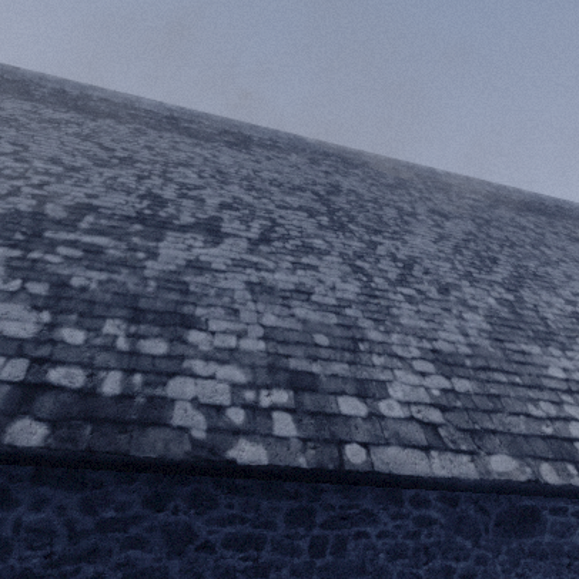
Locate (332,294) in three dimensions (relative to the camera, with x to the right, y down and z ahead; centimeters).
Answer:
(65, 4, 702)

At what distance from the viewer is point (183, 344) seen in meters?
5.43

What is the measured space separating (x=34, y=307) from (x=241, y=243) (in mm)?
3214

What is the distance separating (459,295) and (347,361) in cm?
312

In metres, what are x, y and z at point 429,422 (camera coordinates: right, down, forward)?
(1.68, 1.57, 5.74)

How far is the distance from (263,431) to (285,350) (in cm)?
122

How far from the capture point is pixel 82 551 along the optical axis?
171 inches

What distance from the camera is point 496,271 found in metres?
9.19

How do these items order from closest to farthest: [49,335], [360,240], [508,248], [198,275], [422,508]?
[49,335]
[422,508]
[198,275]
[360,240]
[508,248]

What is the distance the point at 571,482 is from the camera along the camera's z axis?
5.69 meters

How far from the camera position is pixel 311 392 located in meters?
5.50

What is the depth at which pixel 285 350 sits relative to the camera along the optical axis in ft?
19.3

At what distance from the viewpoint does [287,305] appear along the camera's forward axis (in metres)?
6.51

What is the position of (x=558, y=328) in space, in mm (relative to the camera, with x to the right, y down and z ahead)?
(4703, 643, 8256)

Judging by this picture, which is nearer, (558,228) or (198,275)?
(198,275)

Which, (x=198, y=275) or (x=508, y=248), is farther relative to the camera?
(x=508, y=248)

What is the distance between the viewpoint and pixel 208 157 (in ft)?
31.7

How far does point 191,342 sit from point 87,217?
9.34 ft

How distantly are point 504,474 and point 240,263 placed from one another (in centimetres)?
429

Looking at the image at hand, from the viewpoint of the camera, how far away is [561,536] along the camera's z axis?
19.2 feet

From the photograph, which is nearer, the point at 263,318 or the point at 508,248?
the point at 263,318

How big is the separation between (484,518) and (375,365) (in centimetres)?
202

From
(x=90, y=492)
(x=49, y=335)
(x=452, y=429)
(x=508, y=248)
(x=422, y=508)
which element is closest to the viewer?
(x=90, y=492)
